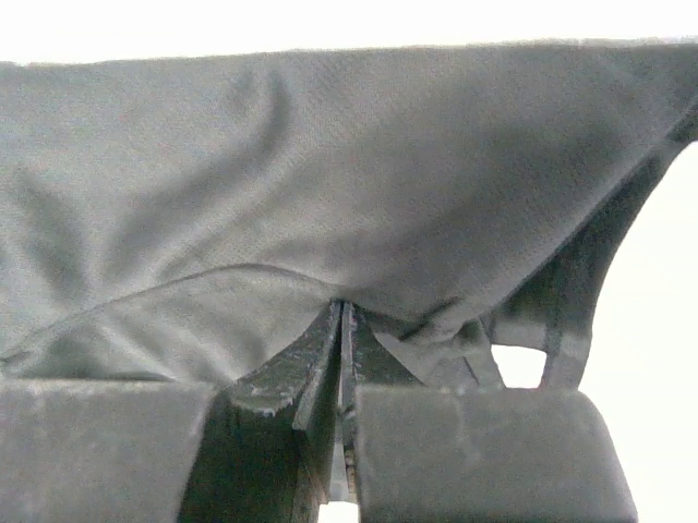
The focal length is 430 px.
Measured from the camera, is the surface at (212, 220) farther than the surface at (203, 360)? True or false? False.
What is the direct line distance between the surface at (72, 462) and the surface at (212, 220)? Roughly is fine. 10 cm.
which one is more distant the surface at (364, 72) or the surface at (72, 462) The surface at (364, 72).
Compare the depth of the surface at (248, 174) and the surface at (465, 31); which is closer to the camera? The surface at (465, 31).
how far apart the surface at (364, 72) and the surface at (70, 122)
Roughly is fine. 9 cm.
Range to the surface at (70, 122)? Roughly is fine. 12 cm.
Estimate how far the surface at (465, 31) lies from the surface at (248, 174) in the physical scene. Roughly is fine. 7 cm.
